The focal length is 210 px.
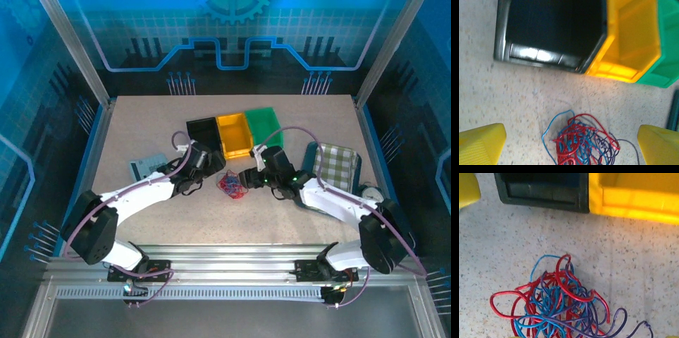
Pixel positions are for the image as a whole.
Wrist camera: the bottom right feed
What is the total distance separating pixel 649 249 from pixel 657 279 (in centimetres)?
3.4

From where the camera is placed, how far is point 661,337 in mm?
182

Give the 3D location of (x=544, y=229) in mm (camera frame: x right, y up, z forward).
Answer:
(-31, 33, 275)

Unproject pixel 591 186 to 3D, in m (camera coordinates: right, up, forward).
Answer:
(0.023, 0.068, 0.212)

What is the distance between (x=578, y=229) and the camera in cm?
25.8

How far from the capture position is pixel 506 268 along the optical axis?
26.9cm

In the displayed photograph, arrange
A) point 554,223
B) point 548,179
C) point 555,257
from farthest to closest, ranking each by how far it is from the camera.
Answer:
point 548,179 → point 554,223 → point 555,257

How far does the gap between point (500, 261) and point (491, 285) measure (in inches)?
1.27

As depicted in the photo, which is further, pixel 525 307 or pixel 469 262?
pixel 469 262

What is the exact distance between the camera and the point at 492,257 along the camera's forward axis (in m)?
0.283

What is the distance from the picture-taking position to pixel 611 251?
233 millimetres

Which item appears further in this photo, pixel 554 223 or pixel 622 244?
pixel 554 223

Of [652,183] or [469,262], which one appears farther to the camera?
[469,262]

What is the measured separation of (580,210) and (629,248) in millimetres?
68

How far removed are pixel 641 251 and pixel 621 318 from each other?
75mm

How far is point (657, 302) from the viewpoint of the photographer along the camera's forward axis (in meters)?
0.195

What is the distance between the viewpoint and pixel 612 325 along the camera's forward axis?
199 millimetres

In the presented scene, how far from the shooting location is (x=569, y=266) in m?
0.240

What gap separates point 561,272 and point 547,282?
25 mm

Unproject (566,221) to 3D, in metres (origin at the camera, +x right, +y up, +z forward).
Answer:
(-0.003, 0.042, 0.269)

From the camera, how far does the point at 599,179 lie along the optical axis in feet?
0.681

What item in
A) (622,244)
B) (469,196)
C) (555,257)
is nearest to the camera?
(469,196)
